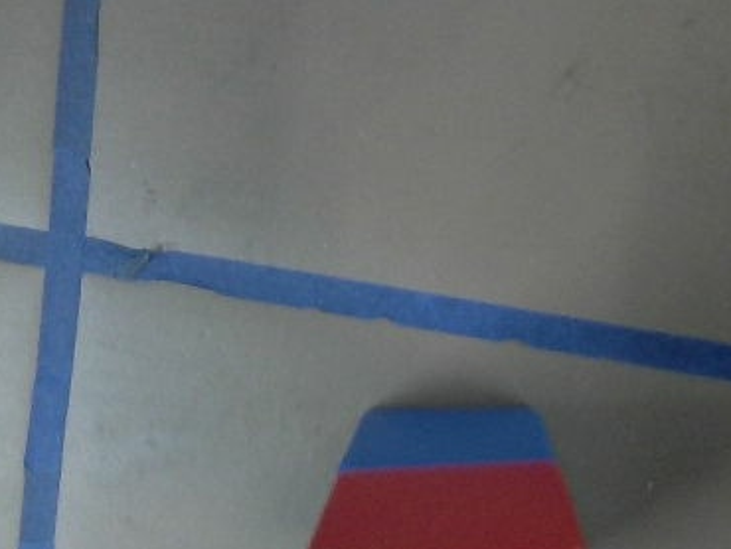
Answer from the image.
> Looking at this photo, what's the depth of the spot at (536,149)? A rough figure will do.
9 in.
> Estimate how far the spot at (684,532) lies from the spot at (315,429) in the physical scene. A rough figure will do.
4 in.
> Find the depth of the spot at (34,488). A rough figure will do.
10 in.
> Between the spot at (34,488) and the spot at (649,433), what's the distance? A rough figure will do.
7 in.
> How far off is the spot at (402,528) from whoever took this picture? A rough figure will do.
7 in.
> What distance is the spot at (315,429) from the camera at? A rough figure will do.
10 in.
